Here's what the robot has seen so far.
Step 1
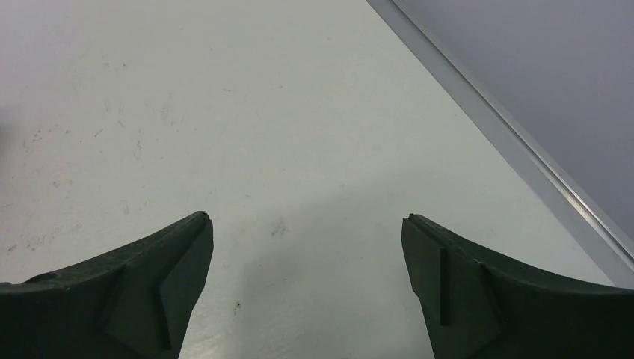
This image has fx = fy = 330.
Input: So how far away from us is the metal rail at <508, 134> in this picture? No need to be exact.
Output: about 12 inches
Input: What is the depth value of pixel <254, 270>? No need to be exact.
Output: about 8 inches
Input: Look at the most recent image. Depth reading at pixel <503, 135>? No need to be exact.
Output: about 11 inches
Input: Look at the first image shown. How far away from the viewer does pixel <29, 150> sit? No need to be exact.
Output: about 10 inches
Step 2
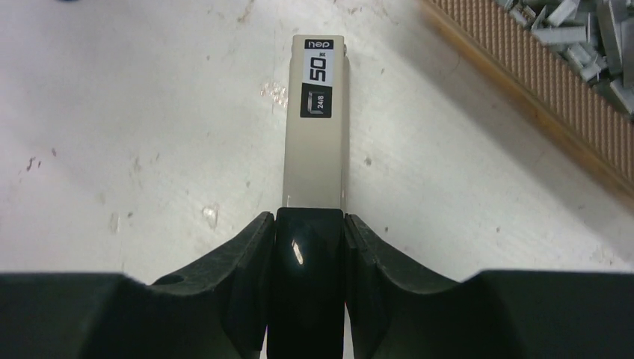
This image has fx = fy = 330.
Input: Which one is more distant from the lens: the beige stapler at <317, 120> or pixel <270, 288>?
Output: the beige stapler at <317, 120>
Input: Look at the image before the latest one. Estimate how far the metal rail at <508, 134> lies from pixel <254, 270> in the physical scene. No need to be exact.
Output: about 10 inches
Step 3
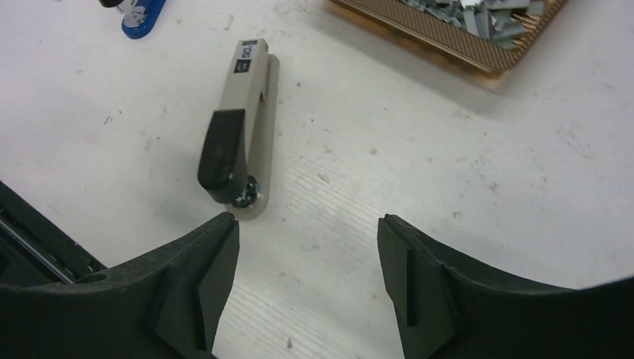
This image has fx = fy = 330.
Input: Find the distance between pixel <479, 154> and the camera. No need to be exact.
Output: about 10 inches
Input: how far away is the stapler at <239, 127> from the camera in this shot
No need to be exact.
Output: about 9 inches
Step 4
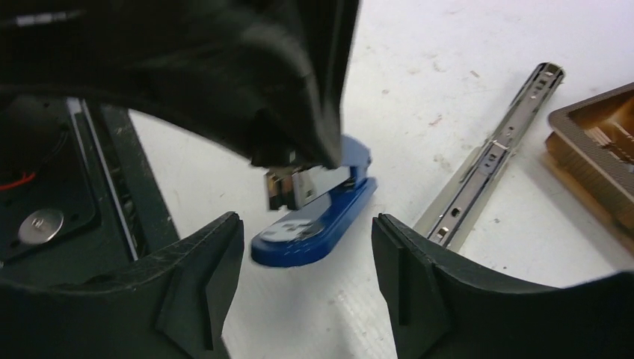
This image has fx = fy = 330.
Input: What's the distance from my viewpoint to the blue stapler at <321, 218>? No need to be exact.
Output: about 6 inches
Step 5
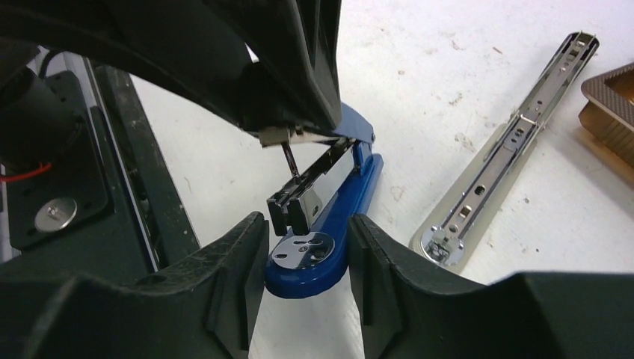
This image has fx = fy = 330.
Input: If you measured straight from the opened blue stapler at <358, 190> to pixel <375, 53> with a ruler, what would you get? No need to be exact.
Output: about 9 inches
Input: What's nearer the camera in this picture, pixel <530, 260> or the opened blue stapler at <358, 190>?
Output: the opened blue stapler at <358, 190>
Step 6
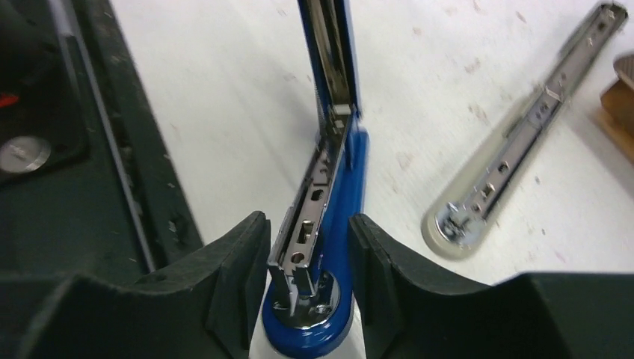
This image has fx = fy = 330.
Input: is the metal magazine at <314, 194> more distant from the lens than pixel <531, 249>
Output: nope
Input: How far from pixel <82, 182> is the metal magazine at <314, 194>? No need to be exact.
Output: about 7 inches
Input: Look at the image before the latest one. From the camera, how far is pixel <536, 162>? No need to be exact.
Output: about 10 inches
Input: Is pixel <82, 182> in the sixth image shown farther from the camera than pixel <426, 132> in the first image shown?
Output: nope
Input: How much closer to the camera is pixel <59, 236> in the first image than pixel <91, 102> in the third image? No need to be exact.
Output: 5 inches
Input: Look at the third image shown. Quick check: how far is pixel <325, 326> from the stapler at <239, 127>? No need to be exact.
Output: about 6 inches
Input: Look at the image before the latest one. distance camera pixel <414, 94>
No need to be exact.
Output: about 12 inches
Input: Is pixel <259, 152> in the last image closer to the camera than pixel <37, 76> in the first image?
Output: yep
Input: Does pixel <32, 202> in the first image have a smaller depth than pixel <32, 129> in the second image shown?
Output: nope
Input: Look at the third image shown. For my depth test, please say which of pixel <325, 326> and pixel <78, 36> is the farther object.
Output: pixel <78, 36>
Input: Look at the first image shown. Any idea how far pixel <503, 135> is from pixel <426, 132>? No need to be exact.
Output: about 3 inches
